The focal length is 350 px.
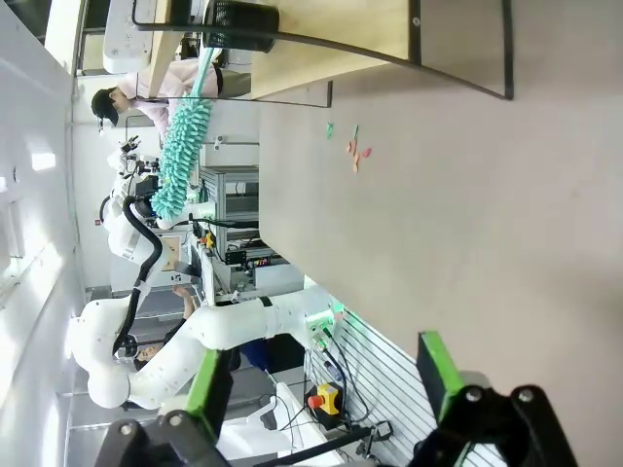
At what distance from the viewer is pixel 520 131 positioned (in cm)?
34.6

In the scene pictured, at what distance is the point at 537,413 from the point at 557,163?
1.100ft

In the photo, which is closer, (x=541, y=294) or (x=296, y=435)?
(x=541, y=294)

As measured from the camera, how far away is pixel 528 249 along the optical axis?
357 millimetres

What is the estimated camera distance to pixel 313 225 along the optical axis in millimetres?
806

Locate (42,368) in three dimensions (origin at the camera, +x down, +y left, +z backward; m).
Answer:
(1.335, 2.842, -2.912)

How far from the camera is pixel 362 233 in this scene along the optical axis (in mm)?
662

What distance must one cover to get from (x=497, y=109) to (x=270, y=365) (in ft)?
6.88

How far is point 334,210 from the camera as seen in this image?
727mm

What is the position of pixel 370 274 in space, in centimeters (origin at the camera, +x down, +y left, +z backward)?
(5.7, -12.1, -65.6)

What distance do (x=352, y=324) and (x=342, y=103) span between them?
21.13 inches

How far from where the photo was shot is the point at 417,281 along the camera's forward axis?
54.7 centimetres

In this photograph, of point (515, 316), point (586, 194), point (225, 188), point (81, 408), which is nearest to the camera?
point (586, 194)

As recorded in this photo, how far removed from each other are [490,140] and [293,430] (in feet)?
3.30

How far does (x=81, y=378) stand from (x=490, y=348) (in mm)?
4752

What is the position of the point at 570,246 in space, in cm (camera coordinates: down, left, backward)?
(0.2, -28.0, -30.2)

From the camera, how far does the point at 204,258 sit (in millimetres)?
2493

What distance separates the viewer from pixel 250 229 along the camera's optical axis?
2.37 metres

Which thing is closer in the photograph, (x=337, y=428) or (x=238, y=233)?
(x=337, y=428)

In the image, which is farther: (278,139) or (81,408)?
(81,408)

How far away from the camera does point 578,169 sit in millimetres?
283

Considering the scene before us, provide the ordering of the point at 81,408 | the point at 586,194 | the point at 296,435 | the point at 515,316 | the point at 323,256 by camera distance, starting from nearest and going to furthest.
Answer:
1. the point at 586,194
2. the point at 515,316
3. the point at 323,256
4. the point at 296,435
5. the point at 81,408

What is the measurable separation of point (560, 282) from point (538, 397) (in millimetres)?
312
